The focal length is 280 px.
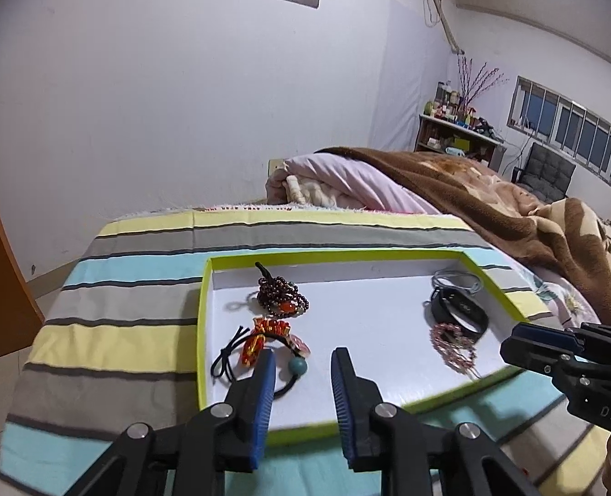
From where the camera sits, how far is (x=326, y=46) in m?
1.241

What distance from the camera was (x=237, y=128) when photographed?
120.2 centimetres

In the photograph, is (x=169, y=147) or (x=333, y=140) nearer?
(x=169, y=147)

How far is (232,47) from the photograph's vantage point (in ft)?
3.165

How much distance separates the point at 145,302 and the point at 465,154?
2.573m

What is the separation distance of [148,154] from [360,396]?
1.201m

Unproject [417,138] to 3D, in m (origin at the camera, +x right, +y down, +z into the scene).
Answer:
(0.975, -0.988, 2.219)

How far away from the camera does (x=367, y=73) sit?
151.7 cm

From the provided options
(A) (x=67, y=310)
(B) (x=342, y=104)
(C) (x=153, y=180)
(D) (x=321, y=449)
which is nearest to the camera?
(D) (x=321, y=449)

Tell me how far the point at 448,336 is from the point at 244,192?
131.6cm

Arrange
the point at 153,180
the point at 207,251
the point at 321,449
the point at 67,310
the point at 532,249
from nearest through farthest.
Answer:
the point at 321,449
the point at 67,310
the point at 207,251
the point at 532,249
the point at 153,180

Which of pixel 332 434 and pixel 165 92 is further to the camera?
pixel 165 92

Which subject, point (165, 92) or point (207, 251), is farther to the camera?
point (165, 92)

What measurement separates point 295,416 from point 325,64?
5.288 ft

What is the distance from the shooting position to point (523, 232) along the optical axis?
0.578 metres

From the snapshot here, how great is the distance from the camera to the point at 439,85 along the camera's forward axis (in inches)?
81.73

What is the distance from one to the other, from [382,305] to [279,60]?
133.0 cm

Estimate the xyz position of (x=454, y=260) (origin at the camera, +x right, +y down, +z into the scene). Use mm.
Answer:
(174, 10, 296)

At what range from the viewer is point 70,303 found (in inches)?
7.63

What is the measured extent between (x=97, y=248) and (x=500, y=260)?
1.842 ft

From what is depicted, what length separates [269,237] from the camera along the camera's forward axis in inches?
12.79

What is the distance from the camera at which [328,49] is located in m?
1.257

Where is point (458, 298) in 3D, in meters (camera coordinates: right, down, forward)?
(0.154, 0.046, 0.249)
